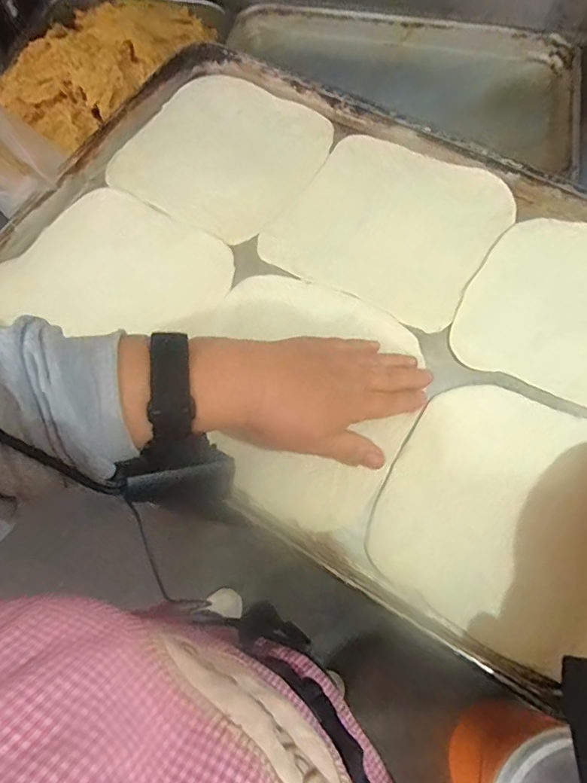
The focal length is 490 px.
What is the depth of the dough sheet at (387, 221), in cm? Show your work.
Endpoints: (261, 232), (453, 318)
Actual size ≈ 20.0 cm
Size in pixels = √((453 - 261)² + (318 - 232)²) = 210 px
Depth = focal length · actual size / size in pixels = 490 · 20.0 / 210 = 46.7 cm
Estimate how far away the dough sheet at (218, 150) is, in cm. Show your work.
Endpoints: (152, 118), (301, 191)
Actual size ≈ 17.2 cm
Size in pixels = √((301 - 152)² + (191 - 118)²) = 166 px
Depth = focal length · actual size / size in pixels = 490 · 17.2 / 166 = 50.8 cm
